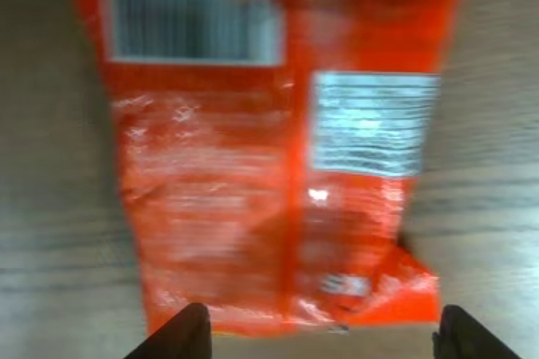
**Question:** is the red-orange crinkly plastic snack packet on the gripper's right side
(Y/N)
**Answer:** N

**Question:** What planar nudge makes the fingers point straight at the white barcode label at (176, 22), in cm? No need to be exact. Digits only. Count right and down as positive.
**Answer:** [-4, -5]

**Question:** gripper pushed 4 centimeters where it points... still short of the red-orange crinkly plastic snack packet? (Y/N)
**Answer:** Y

